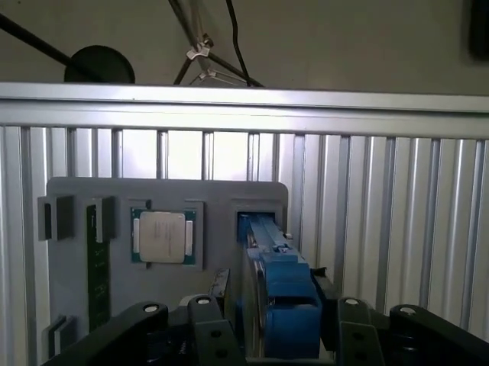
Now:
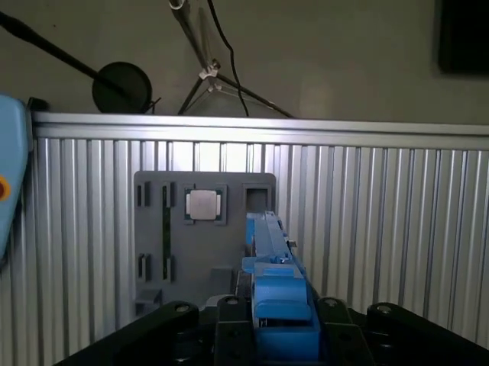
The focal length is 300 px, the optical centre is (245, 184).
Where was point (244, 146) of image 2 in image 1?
[242, 136]
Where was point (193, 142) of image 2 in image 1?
[158, 131]
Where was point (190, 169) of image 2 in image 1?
[153, 175]
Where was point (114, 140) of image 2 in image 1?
[22, 127]
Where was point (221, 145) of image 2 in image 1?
[204, 134]
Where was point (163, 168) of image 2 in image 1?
[107, 174]
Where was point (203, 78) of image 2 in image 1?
[192, 59]
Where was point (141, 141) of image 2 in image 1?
[69, 128]
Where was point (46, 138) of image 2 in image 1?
out of view
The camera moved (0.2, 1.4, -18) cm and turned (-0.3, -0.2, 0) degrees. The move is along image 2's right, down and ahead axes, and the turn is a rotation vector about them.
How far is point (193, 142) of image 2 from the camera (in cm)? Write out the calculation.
In image 1: (158, 131)
Lens distortion: small
With the camera's turn undone = (158, 131) rotated by (0.3, 0.2, 0) degrees = (159, 129)
Shift in x = 159 - 193 = -34 px
Pixels from centre = 159 - 245 = -86 px
Depth = (focal length * move right - pixels from centre * move ahead) / shift = (300 * 0.2 - (-86) * (-18)) / (-34) = (60 - 1548) / (-34) = -1488 / (-34) = 43.8 cm
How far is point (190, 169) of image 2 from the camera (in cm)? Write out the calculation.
In image 1: (153, 175)
Lens distortion: small
With the camera's turn undone = (153, 175) rotated by (0.3, 0.2, 0) degrees = (154, 173)
Shift in x = 154 - 190 = -36 px
Pixels from centre = 154 - 245 = -91 px
Depth = (focal length * move right - pixels from centre * move ahead) / shift = (300 * 0.2 - (-91) * (-18)) / (-36) = (60 - 1638) / (-36) = -1578 / (-36) = 43.8 cm
